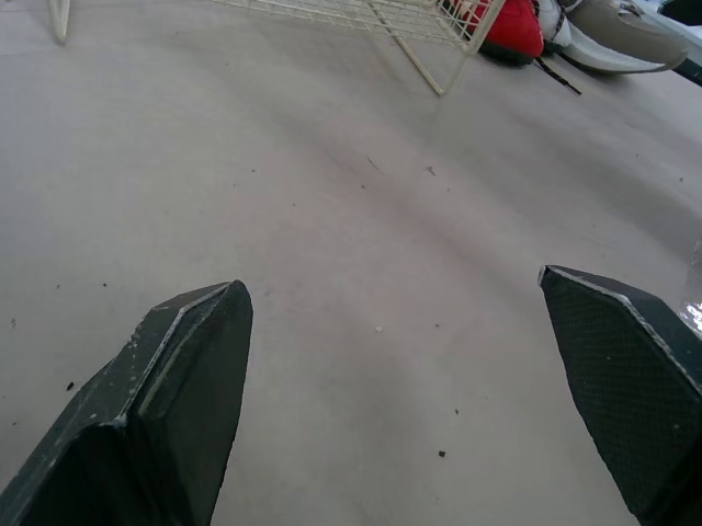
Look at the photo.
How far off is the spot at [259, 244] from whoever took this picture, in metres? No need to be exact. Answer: roughly 0.16m
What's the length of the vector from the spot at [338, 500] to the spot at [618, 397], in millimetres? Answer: roughly 73mm
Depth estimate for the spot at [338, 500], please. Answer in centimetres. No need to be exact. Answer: roughly 11cm
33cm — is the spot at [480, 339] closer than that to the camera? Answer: yep
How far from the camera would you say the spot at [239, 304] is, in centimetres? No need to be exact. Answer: roughly 9cm
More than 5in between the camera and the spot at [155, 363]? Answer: nope
